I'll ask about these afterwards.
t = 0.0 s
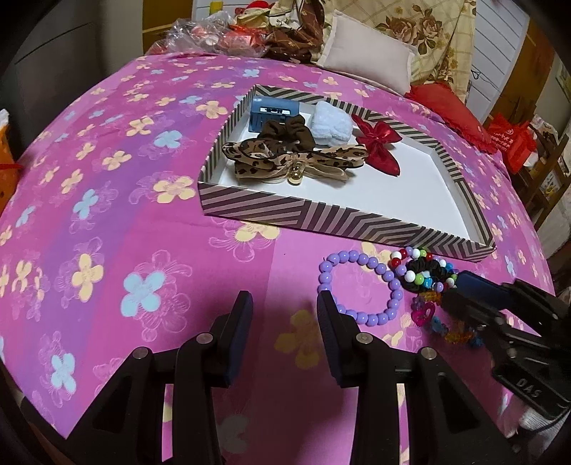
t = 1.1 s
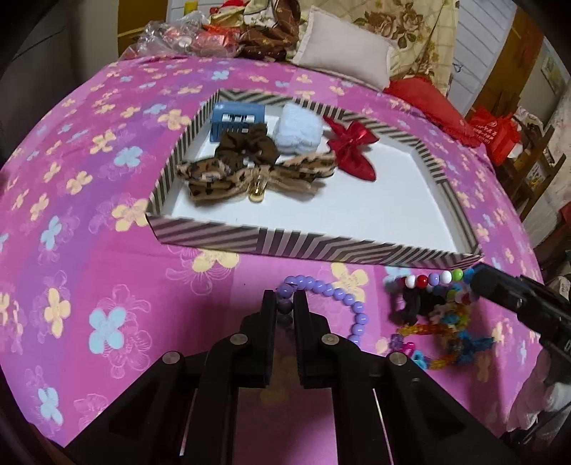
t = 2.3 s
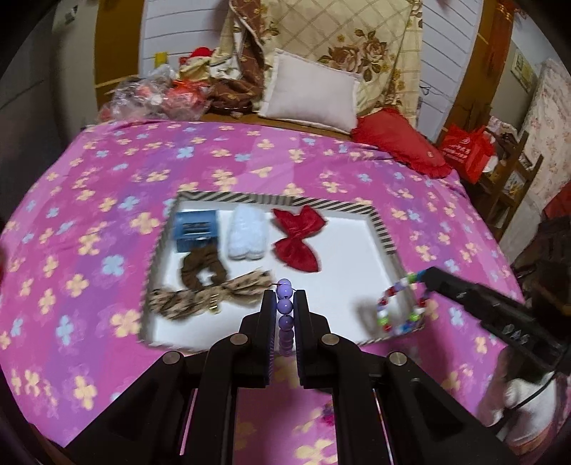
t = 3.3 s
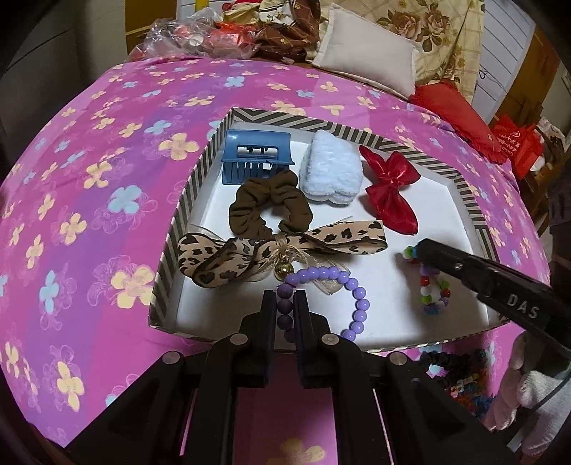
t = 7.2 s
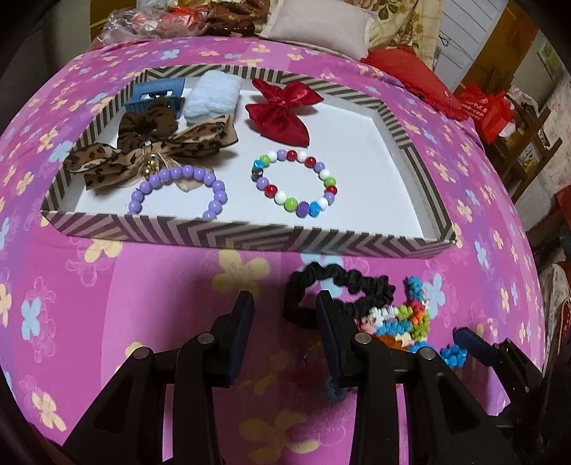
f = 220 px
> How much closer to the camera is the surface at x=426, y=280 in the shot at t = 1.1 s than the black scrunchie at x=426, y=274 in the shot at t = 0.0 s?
1.1 inches
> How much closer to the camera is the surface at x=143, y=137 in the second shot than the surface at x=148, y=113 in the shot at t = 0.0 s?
1.6 inches
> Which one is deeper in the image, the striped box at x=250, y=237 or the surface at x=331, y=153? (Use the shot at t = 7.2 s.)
The surface at x=331, y=153
